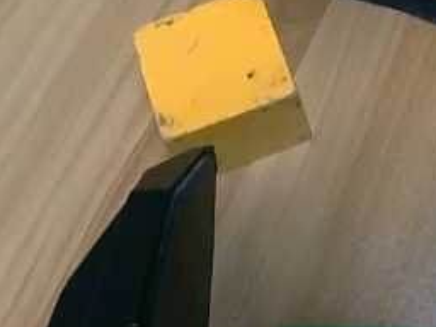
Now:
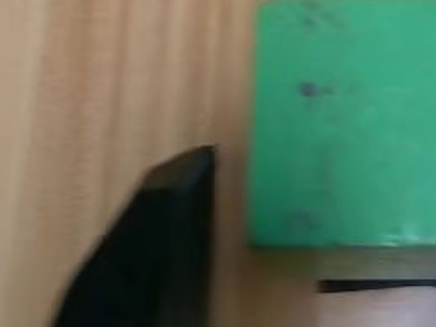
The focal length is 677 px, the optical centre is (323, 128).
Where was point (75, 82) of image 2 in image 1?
out of view
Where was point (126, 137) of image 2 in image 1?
out of view
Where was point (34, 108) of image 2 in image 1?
out of view
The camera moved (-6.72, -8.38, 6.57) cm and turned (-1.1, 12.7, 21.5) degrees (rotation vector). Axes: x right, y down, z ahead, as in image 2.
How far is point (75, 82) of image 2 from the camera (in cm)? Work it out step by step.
In image 1: out of view, so can't triangulate
Depth ~ 19.3 cm
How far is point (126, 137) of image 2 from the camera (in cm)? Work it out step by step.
In image 1: out of view, so can't triangulate
Depth ~ 18.8 cm
